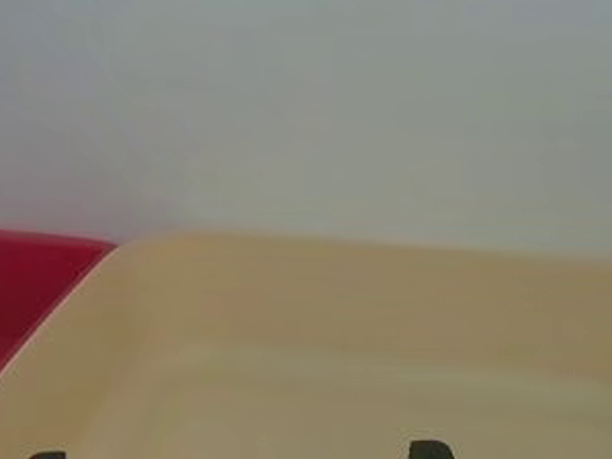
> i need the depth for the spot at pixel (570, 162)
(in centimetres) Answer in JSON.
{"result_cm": 41.8}
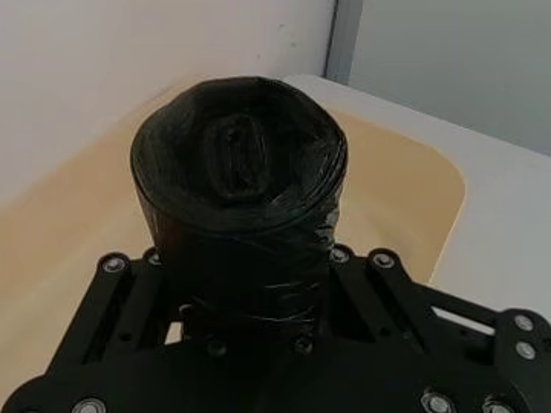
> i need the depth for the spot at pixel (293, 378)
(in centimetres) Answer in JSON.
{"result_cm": 12.8}
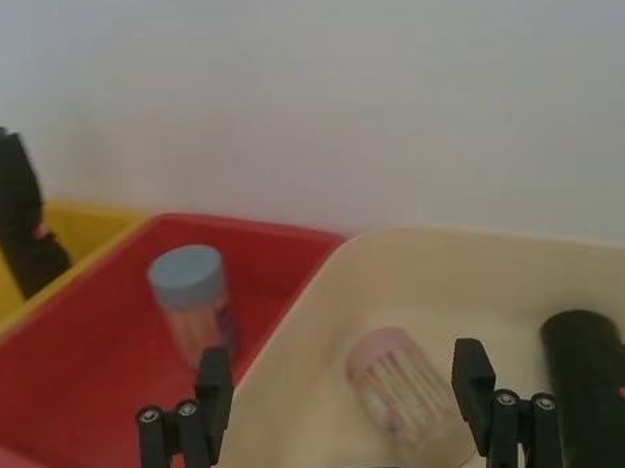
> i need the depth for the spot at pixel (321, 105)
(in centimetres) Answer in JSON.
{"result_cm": 37.2}
